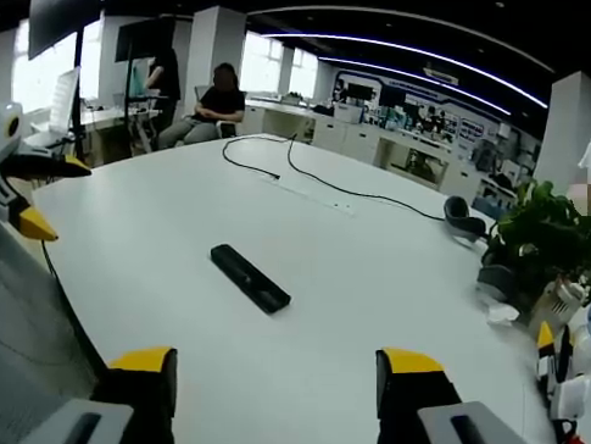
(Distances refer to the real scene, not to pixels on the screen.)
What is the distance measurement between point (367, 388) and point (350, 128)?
2803 millimetres

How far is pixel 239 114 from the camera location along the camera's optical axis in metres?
2.27

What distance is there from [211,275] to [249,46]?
5.89 m

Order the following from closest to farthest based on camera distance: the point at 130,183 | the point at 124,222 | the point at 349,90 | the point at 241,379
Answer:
1. the point at 241,379
2. the point at 124,222
3. the point at 130,183
4. the point at 349,90

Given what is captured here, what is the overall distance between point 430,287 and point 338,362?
0.26m

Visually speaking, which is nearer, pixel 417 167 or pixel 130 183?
pixel 130 183

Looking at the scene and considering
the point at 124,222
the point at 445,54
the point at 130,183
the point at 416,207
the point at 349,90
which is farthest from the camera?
the point at 349,90

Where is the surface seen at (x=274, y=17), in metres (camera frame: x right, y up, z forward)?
(-0.313, 4.055, 3.870)

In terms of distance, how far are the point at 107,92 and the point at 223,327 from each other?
190.59 inches

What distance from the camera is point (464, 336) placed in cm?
31.6

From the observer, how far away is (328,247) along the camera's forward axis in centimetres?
47.6

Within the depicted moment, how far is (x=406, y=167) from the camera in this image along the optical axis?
14.550 feet

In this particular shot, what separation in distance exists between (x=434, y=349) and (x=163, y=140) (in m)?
2.40

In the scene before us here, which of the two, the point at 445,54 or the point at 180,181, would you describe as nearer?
the point at 180,181

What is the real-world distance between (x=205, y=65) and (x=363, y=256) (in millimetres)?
4425

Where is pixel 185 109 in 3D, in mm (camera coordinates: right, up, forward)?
(-1909, 2042, 3954)

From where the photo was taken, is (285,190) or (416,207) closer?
(285,190)

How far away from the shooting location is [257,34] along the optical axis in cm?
463.4

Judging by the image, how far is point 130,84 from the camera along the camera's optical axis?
1462mm

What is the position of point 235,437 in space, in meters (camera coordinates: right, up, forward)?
(-0.051, -0.198, 0.169)

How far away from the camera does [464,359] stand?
0.28 meters

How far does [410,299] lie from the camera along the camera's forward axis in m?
0.38

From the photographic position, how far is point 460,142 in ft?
8.66
